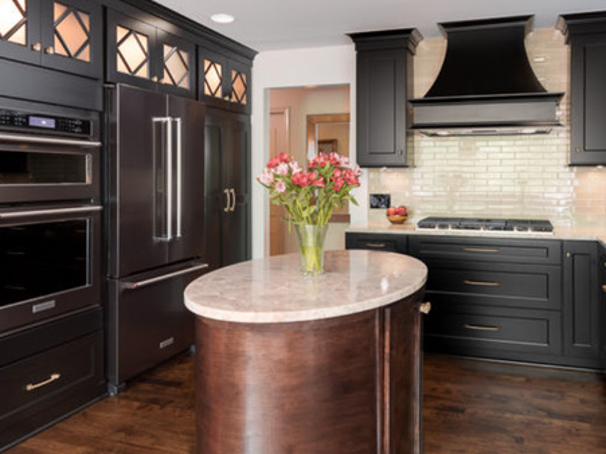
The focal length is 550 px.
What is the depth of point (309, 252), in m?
2.207
